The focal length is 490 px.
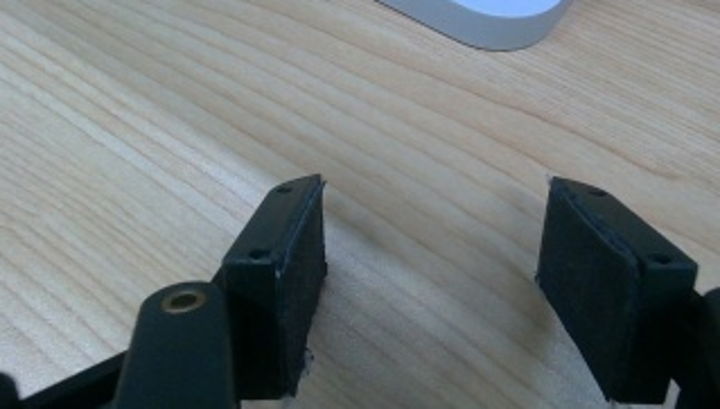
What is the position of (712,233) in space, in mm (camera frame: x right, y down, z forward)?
(88, 7, 118)

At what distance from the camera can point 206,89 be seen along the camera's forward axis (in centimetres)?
13.9

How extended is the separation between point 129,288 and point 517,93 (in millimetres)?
113

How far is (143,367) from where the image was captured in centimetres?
5.5

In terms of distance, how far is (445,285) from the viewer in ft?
0.364

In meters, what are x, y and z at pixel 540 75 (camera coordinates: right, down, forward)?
(0.054, -0.038, 0.143)

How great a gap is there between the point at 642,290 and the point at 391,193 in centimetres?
6.7

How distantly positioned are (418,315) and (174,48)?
0.105m

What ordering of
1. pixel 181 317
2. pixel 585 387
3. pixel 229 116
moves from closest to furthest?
1. pixel 181 317
2. pixel 585 387
3. pixel 229 116

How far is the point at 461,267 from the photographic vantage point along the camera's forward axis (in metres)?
0.113

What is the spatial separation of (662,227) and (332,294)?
0.273 feet

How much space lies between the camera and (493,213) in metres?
0.120

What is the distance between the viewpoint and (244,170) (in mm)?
126

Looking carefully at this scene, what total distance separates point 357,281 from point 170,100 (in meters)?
0.073

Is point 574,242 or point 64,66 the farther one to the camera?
point 64,66

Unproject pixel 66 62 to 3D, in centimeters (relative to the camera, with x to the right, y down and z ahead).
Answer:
(-8.4, -4.1, 14.3)

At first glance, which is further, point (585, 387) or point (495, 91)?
point (495, 91)

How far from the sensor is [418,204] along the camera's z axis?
121 millimetres

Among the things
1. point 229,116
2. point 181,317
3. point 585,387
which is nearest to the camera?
point 181,317

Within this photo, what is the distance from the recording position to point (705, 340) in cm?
6.0

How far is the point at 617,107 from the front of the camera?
0.451 ft

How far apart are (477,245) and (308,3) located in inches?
3.78
